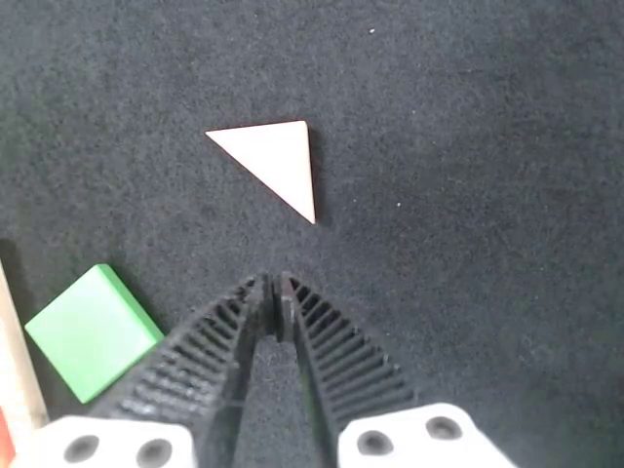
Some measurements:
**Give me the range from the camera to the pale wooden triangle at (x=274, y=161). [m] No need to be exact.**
0.16

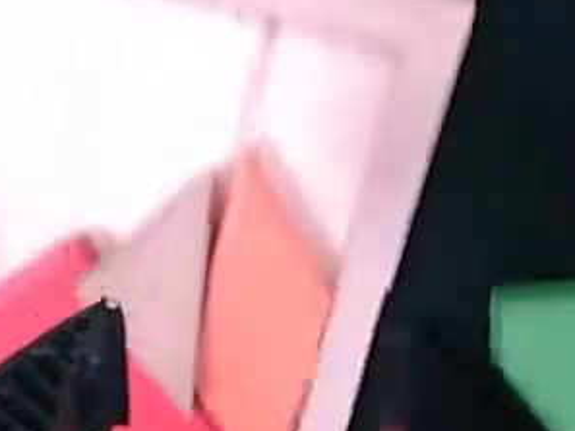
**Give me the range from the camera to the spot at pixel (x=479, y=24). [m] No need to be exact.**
0.17

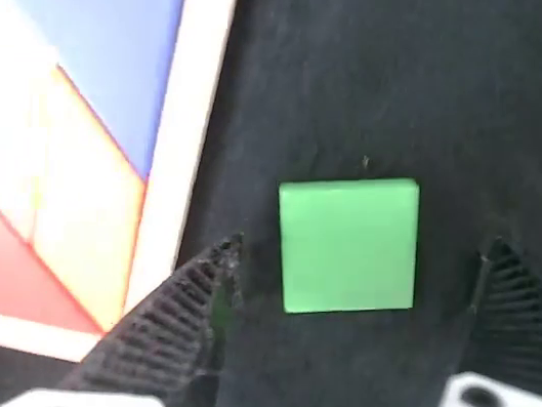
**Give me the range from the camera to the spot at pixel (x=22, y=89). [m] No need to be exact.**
0.12

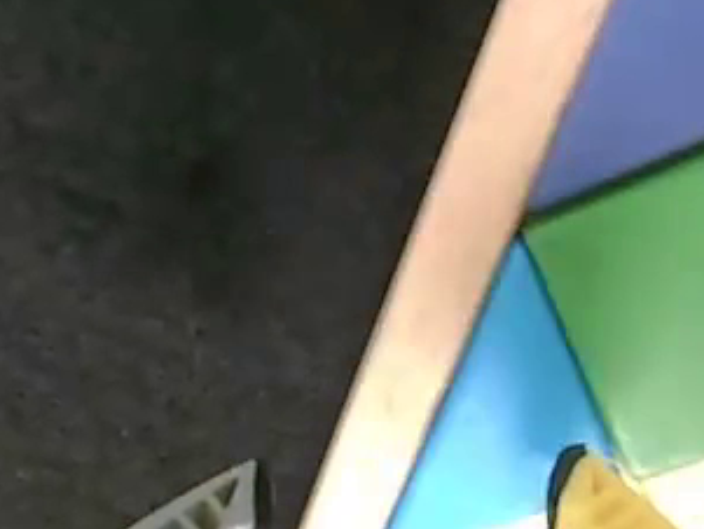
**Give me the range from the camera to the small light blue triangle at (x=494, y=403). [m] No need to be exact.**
0.13

